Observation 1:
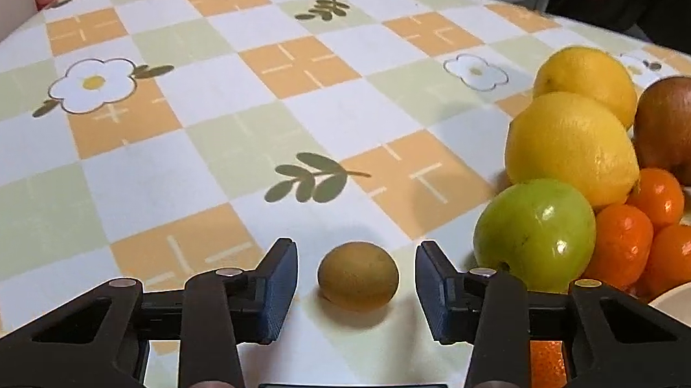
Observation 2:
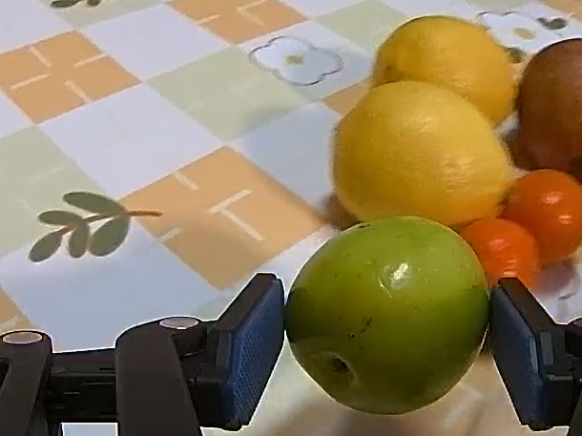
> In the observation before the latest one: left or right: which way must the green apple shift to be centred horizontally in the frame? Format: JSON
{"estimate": "left"}
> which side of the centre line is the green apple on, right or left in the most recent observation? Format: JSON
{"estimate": "right"}
